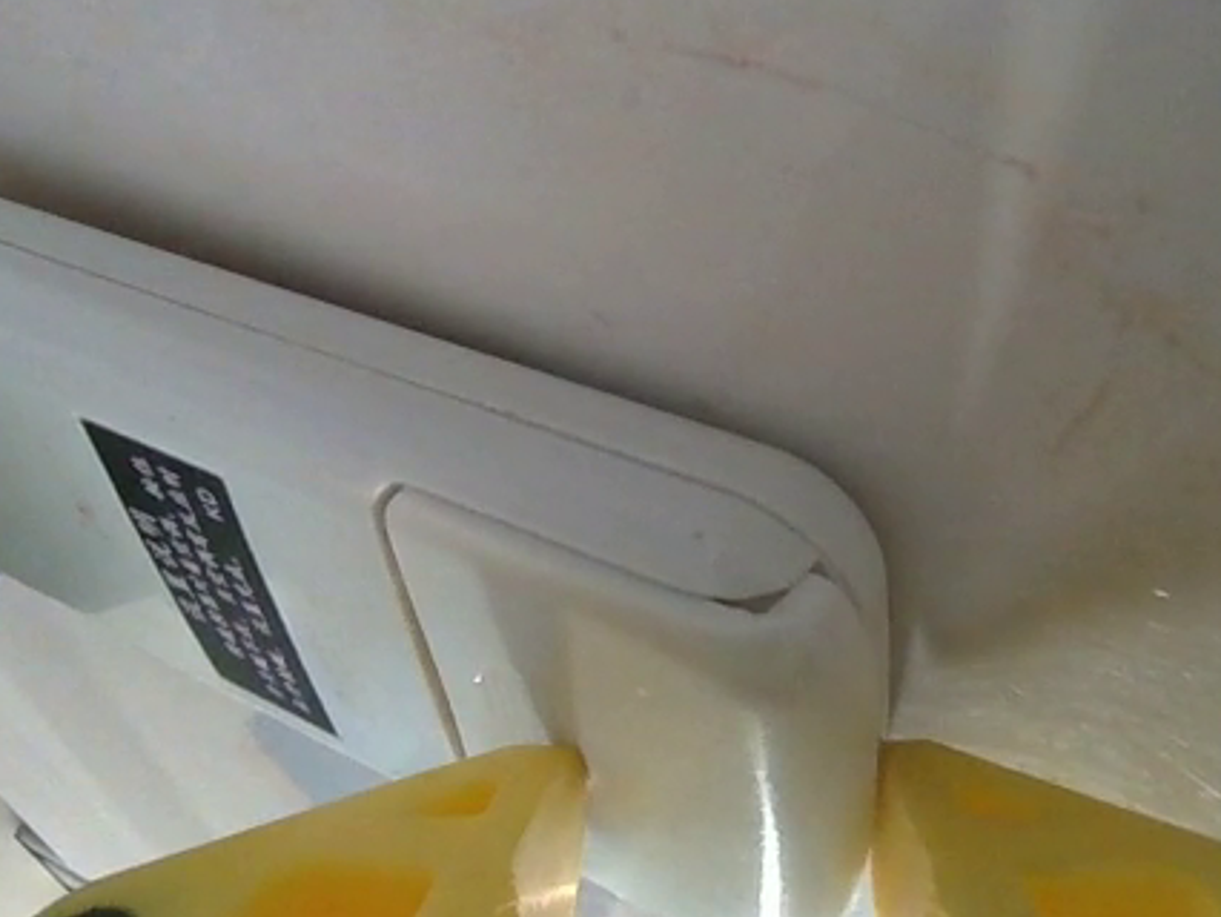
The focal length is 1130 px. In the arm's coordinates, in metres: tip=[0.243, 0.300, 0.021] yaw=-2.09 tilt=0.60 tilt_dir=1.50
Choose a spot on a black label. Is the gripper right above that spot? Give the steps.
Black label: pixel (182, 511)
Going straight down, the gripper lands at: (724, 792)
Gap right in the picture ≈ -0.049 m
Gap up in the picture ≈ 0.015 m
Picture right, in the arm's axes = (cos(yaw), sin(yaw)) = (cos(-2.09), sin(-2.09)) = (-0.496, -0.868)
Picture up, in the arm's axes = (-sin(yaw), cos(yaw)) = (0.868, -0.496)
Move = gap right × picture right + gap up × picture up = -0.049 × (-0.496, -0.868) + 0.015 × (0.868, -0.496) = (0.037, 0.035) m
Target = tip + move = (0.243, 0.300) + (0.037, 0.035) = (0.280, 0.335) m
Length of the move = √(0.037² + 0.035²) = 0.051 m
Lined up (within 0.02 m)? 0.051 ≥ 0.02, so no
